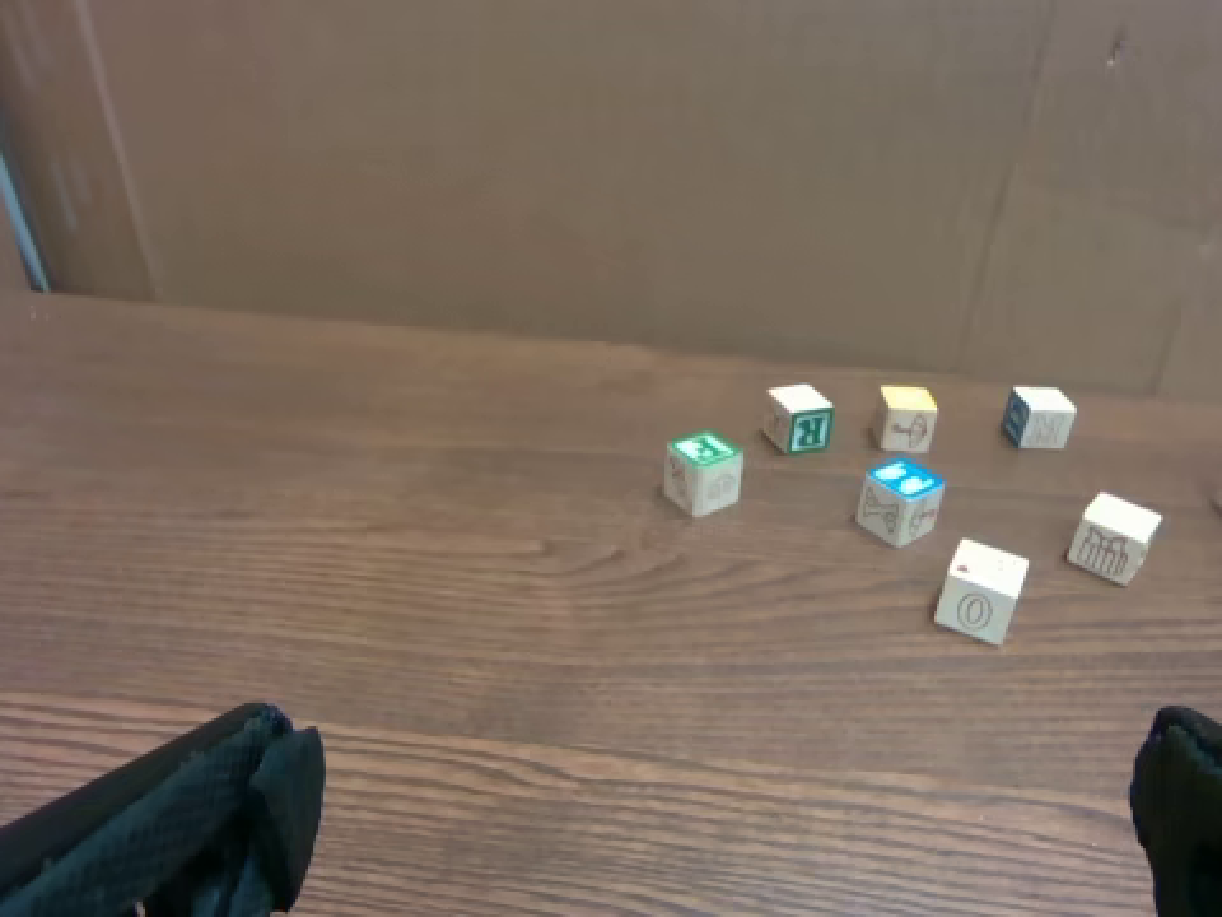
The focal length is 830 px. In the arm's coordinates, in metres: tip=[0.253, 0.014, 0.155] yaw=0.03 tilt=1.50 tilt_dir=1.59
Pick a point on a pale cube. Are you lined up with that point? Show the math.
Pale cube: at (983, 584)
Where the gripper would land if lowered vertically: below the picture
Error right in the picture: about 0.135 m
Error up in the picture: about 0.214 m
Picture right, in the arm's axes = (cos(yaw), sin(yaw)) = (cos(0.03), sin(0.03)) = (1.000, 0.030)
Picture up, in the arm's axes = (-sin(yaw), cos(yaw)) = (-0.030, 1.000)
Move = error right * picture right + error up * picture up = 0.135 * (1.000, 0.030) + 0.214 * (-0.030, 1.000) = (0.129, 0.218) m
Goal = tip + move = (0.253, 0.014) + (0.129, 0.218) = (0.382, 0.232) m
Distance to move = sqrt(0.129^2 + 0.218^2) = 0.253 m
Lined up (within 0.02 m)? 0.253 >= 0.02, so no
